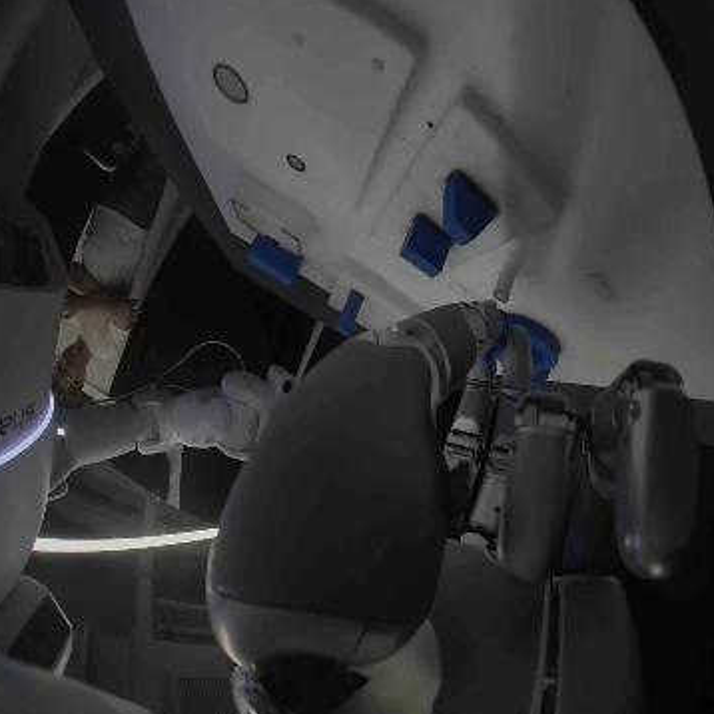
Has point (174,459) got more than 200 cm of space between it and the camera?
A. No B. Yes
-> A. No
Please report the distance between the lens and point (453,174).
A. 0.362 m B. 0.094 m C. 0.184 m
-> B. 0.094 m
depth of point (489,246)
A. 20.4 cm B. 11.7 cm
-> B. 11.7 cm
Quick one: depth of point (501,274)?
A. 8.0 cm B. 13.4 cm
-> B. 13.4 cm
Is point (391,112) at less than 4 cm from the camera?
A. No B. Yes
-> A. No
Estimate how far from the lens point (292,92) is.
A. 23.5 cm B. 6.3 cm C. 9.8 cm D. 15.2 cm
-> C. 9.8 cm
